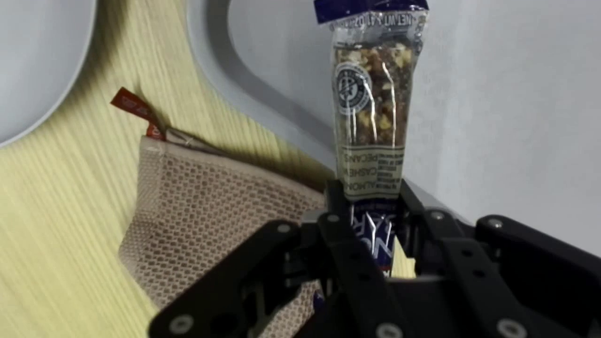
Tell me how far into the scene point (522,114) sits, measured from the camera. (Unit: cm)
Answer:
22.3 centimetres, roughly.
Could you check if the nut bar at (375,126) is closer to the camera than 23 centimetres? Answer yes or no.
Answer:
Yes.
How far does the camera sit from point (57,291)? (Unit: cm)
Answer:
About 28.8 centimetres from the camera.
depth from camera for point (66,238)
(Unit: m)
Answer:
Maybe 0.266 metres.
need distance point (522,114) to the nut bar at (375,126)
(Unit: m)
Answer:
Close to 0.141 metres.
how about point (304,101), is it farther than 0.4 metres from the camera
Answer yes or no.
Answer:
No.
